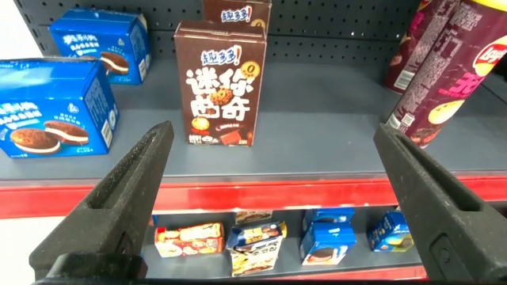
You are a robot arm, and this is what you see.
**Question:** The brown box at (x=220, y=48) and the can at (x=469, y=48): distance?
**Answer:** Measured point to point, the brown box at (x=220, y=48) and the can at (x=469, y=48) are 0.259 meters apart.

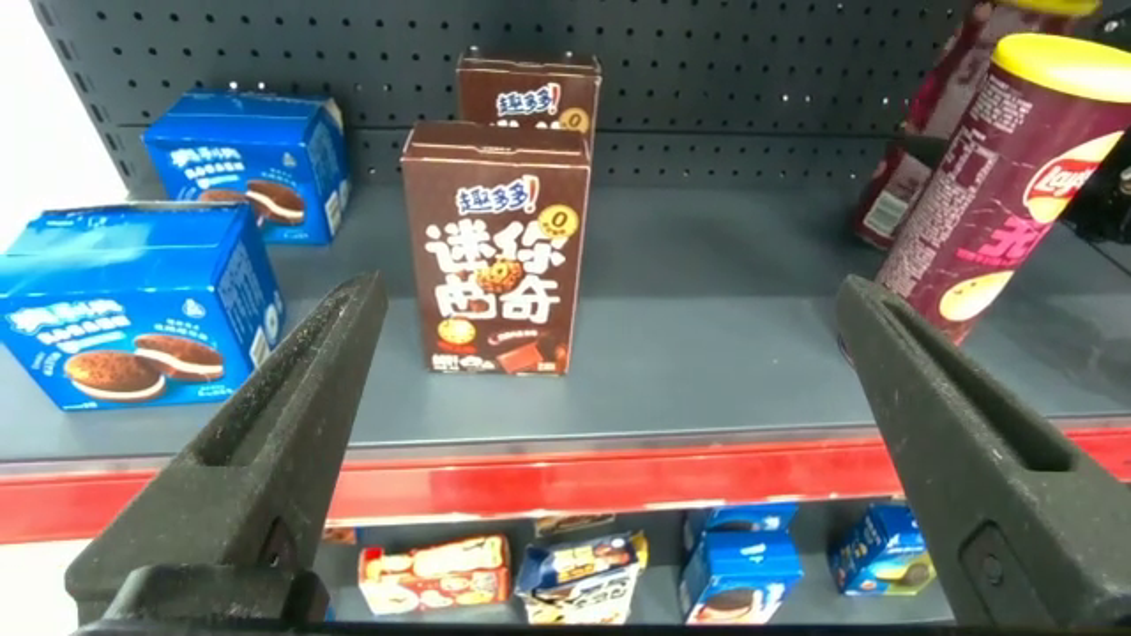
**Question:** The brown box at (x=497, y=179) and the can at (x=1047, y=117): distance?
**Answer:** Measured point to point, the brown box at (x=497, y=179) and the can at (x=1047, y=117) are 0.265 meters apart.

